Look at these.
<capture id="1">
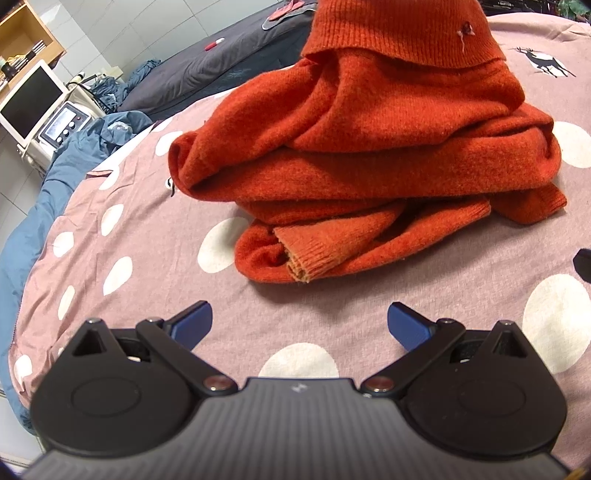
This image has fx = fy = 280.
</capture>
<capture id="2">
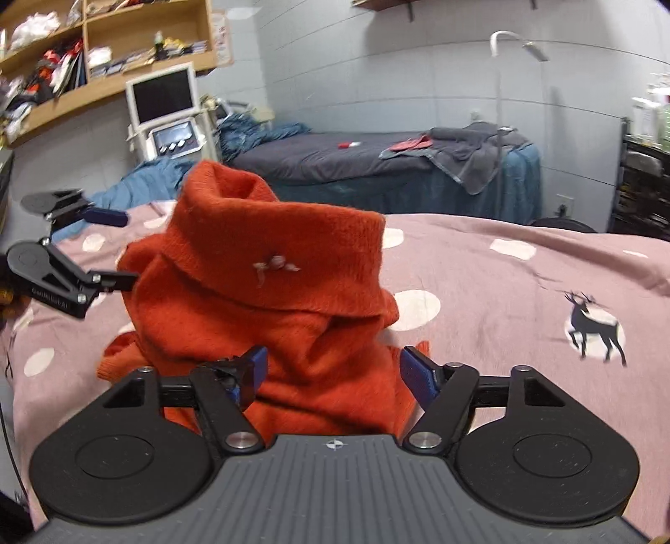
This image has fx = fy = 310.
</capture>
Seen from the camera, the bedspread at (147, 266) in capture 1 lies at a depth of 35.1 centimeters.
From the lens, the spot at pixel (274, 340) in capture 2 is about 18.0 centimeters away.
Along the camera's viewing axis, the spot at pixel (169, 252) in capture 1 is 34.7 centimeters out.
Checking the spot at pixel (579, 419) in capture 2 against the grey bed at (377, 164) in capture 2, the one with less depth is the spot at pixel (579, 419) in capture 2.
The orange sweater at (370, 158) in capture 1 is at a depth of 19.7 centimeters.
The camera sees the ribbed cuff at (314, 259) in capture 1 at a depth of 20.6 centimeters.
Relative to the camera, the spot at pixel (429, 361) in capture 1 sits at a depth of 6.9 centimeters.
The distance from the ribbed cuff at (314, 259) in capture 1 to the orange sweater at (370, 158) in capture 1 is 8.7 centimeters.
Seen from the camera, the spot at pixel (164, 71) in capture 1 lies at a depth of 125.3 centimeters.
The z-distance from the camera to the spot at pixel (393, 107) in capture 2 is 162.1 centimeters.
